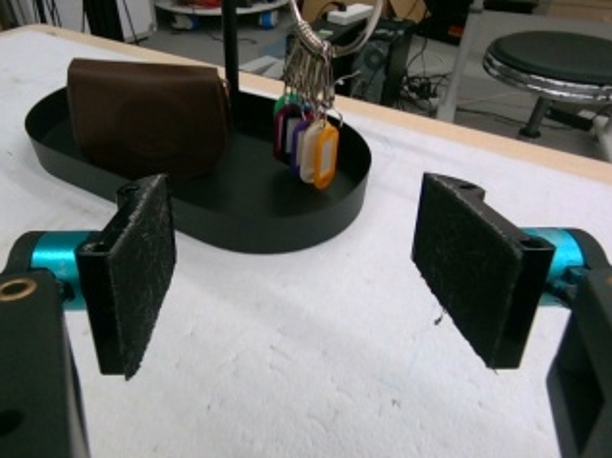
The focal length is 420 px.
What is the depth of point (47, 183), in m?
0.324
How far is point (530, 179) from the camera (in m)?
0.327
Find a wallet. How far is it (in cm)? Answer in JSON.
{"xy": [149, 114], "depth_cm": 28.1}
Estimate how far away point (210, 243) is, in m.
0.269
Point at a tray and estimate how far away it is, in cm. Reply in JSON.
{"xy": [299, 220], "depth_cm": 24.7}
